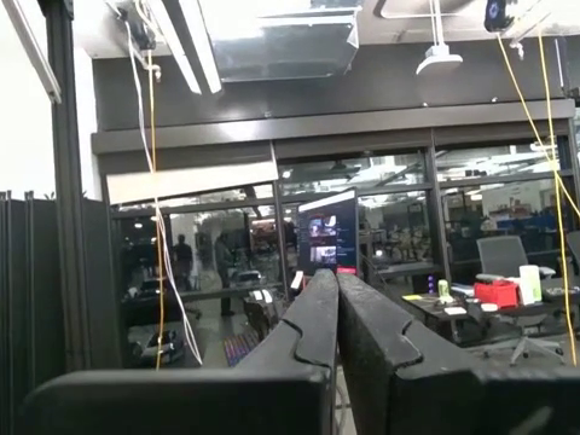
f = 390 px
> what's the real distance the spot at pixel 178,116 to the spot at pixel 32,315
Around 2.06 m
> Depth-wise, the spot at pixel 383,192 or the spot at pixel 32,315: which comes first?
The spot at pixel 32,315
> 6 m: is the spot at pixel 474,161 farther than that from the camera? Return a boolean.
False
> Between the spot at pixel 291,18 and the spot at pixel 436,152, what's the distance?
Around 1.96 m
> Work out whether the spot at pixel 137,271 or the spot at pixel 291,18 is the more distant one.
The spot at pixel 137,271
